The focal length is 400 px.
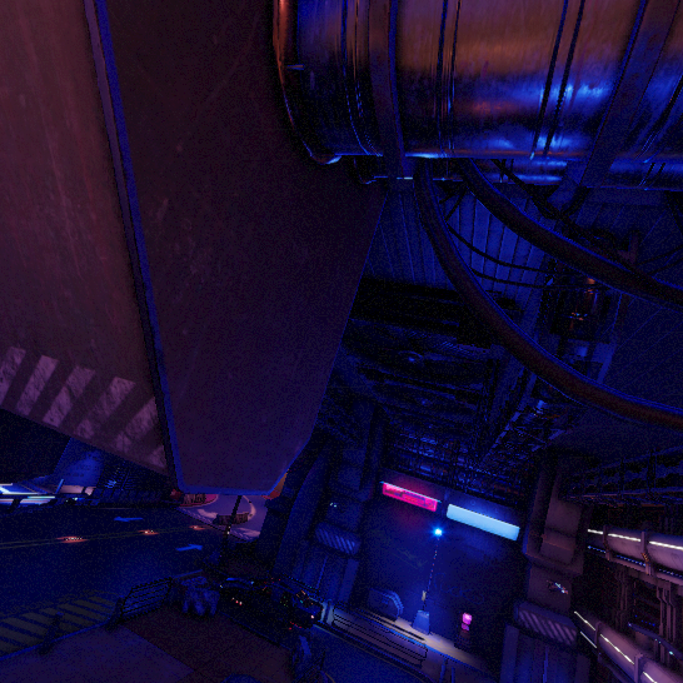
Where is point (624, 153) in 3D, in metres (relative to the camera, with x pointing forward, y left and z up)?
(2.97, -2.09, 1.40)

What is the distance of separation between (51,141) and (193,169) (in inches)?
31.4

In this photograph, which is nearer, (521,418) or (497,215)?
(497,215)

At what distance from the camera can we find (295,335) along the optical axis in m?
4.44

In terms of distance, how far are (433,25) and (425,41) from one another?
0.32 ft

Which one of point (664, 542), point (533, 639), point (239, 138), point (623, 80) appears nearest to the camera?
point (623, 80)

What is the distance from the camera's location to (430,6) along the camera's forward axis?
2.59 m

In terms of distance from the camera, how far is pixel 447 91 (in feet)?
9.32

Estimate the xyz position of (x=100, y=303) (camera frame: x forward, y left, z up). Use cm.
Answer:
(266, 164, 26)

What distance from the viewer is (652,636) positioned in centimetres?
1338

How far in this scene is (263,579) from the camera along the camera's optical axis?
69.9 ft

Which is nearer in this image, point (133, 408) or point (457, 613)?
point (133, 408)

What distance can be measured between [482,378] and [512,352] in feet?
32.0

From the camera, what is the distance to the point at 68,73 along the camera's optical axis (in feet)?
6.64

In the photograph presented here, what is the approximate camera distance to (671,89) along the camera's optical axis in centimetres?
243

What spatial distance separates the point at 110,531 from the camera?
84.3 ft

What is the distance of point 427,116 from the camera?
304 cm

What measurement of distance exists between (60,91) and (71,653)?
17136 mm

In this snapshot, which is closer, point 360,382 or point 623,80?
point 623,80

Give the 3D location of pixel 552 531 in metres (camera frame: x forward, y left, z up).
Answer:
(24.30, -12.20, -10.95)

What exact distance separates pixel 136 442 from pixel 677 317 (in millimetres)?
10018

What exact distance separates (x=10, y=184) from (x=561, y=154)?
401 centimetres

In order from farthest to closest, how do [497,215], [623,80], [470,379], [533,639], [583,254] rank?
[533,639] > [470,379] > [497,215] > [583,254] > [623,80]
